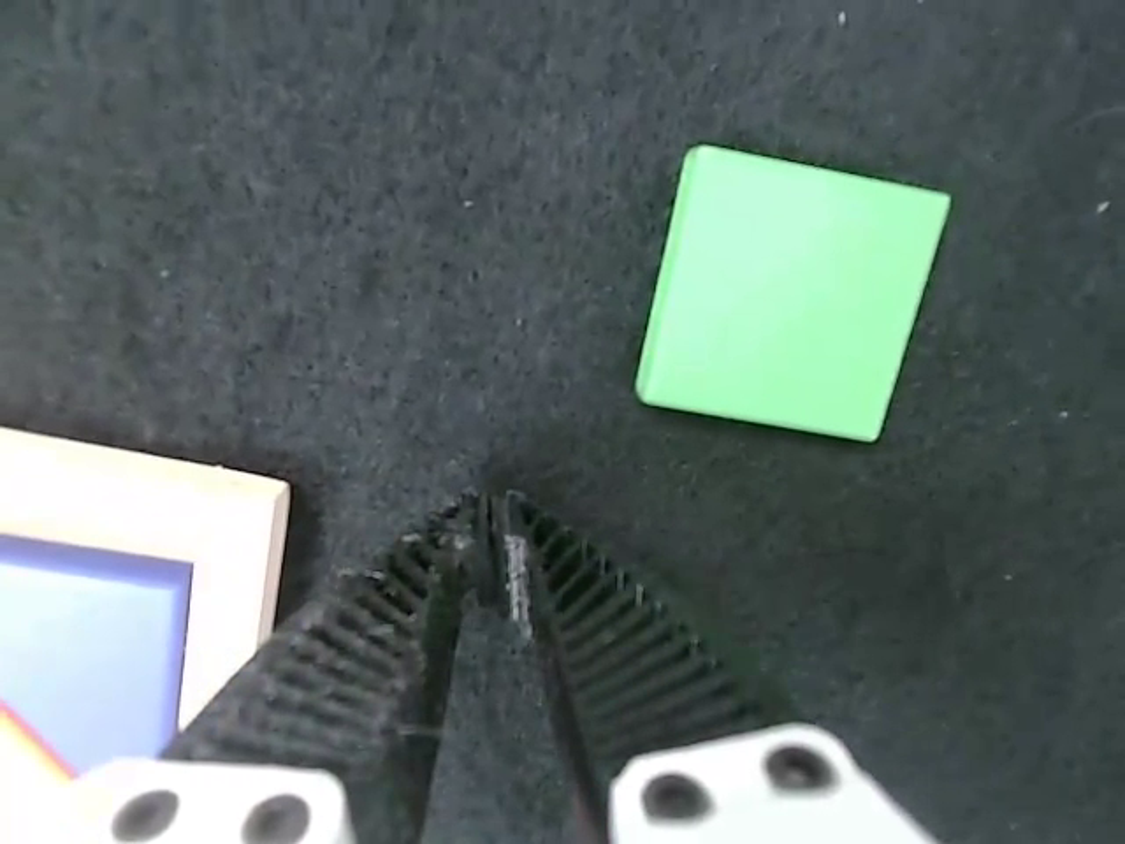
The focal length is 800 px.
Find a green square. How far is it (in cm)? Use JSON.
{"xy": [791, 291], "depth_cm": 11.1}
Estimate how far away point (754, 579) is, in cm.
13.1
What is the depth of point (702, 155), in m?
0.107
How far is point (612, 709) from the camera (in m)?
0.087
